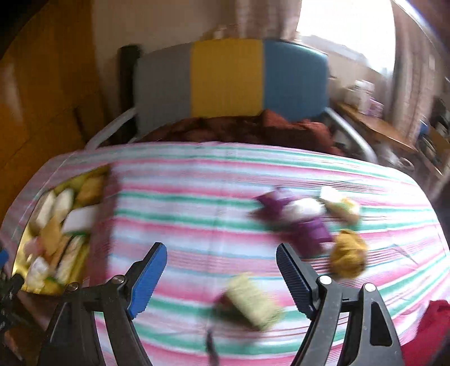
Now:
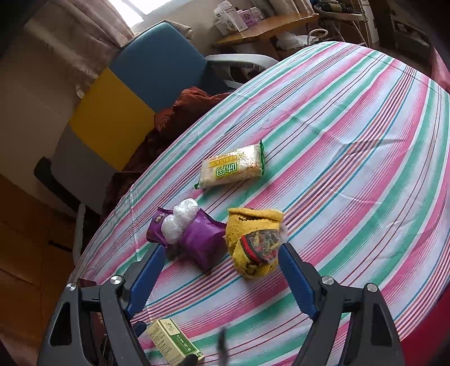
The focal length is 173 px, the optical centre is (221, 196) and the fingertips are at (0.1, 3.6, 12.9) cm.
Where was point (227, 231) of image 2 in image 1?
[340, 240]
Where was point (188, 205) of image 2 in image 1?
[317, 205]
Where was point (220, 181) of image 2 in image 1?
[333, 208]
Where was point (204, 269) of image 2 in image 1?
[303, 255]
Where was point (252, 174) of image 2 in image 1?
[350, 220]
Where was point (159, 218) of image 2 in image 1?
[291, 196]
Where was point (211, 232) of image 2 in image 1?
[321, 235]
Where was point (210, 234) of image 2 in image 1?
[319, 236]
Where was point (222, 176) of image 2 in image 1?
[338, 207]
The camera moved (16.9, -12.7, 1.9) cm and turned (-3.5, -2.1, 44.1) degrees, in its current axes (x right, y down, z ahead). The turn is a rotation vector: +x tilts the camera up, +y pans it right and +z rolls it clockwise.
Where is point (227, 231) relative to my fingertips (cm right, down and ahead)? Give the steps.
Same point in image 1: (340, 240)
Lens distortion: too large to triangulate
Depth ~ 17.7 cm
Right of the camera = (x - centre x) * depth / focal length = (227 - 221) * 17.7 / 173 = 0.6 cm
Down from the camera = (y - centre y) * depth / focal length = (231 - 196) * 17.7 / 173 = 3.6 cm
From the fingertips = (right, down, depth) - fingertips = (0.6, 3.6, 17.7) - (0.1, 3.6, 12.9) = (0.5, 0.0, 4.8) cm
Is that point where the fingertips would close? no
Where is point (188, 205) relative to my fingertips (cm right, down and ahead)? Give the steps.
Same point in image 1: (317, 205)
Lens distortion: too large to triangulate
Depth ~ 22.4 cm
Right of the camera = (x - centre x) * depth / focal length = (188 - 221) * 22.4 / 173 = -4.3 cm
Down from the camera = (y - centre y) * depth / focal length = (205 - 196) * 22.4 / 173 = 1.2 cm
From the fingertips = (right, down, depth) - fingertips = (-4.3, 1.2, 22.4) - (0.1, 3.6, 12.9) = (-4.4, -2.4, 9.5) cm
Is that point where the fingertips would close? no
